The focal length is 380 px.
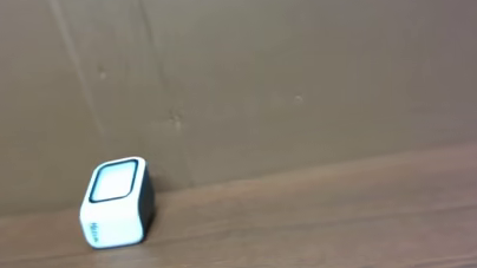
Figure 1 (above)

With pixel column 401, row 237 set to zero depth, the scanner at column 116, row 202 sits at 3.4 inches.
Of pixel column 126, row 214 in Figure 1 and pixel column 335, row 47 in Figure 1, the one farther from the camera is pixel column 335, row 47 in Figure 1.
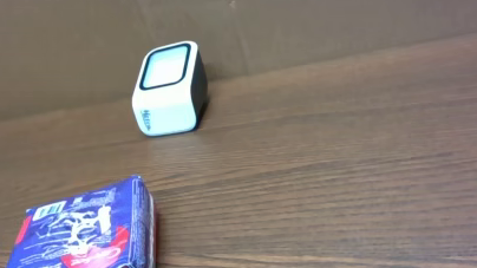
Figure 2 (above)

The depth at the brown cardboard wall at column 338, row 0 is 22.5 inches.
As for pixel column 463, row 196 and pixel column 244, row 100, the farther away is pixel column 244, row 100.
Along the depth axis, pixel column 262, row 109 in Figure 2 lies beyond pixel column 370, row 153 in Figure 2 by 5.3 inches.
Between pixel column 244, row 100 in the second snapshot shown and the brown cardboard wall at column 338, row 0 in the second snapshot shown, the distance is 7.4 inches.
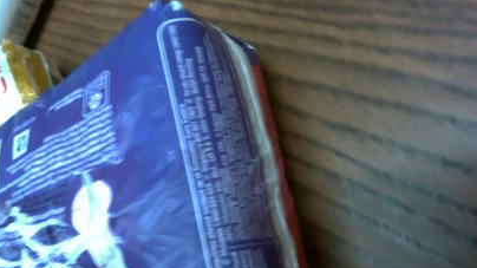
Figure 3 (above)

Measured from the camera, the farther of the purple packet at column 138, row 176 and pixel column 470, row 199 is pixel column 470, row 199.
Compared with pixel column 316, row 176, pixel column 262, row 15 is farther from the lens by 0.9 inches.
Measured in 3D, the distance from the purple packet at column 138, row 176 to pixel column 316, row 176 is 2.5 inches.
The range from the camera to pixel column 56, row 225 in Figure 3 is 3.6 inches.
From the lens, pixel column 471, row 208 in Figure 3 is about 4.1 inches away.
